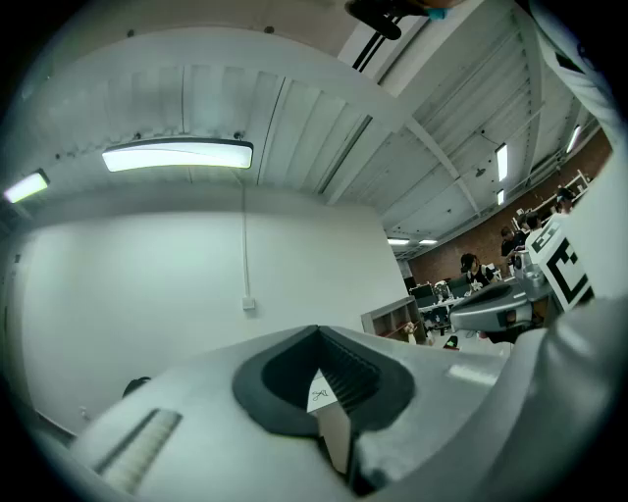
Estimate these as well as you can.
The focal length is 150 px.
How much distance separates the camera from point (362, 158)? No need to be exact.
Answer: I'd say 4 feet.
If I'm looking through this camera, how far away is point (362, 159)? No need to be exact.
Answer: The depth is 4 feet.
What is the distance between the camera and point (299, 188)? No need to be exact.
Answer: The depth is 6 feet.
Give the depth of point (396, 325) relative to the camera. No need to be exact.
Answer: Estimated at 5 feet.
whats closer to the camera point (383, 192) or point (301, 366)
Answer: Looks like point (301, 366).
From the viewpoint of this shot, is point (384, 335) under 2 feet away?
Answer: No.
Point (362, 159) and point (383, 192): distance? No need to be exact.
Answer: Approximately 3 feet.
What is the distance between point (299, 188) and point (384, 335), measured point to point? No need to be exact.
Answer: Around 6 feet.
